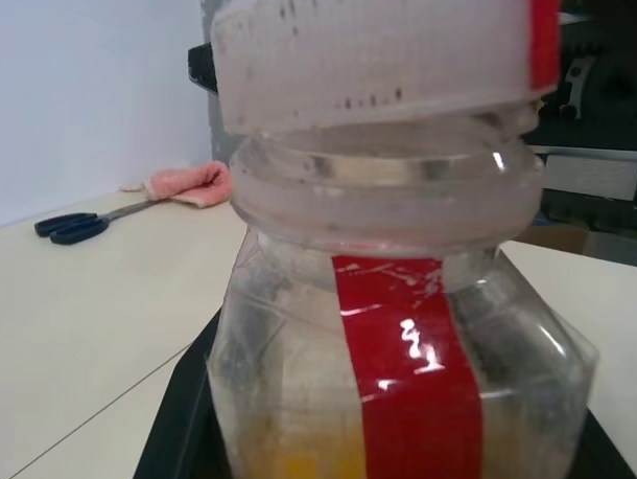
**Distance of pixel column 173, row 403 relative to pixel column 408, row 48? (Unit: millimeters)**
75 millimeters

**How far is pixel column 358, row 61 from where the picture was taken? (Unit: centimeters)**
8.1 centimeters

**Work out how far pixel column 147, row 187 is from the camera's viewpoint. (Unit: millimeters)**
642 millimeters

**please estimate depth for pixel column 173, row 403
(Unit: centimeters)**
6.3 centimeters

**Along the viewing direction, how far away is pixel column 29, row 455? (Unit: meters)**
0.228 meters

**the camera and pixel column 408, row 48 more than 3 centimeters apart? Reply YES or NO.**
YES

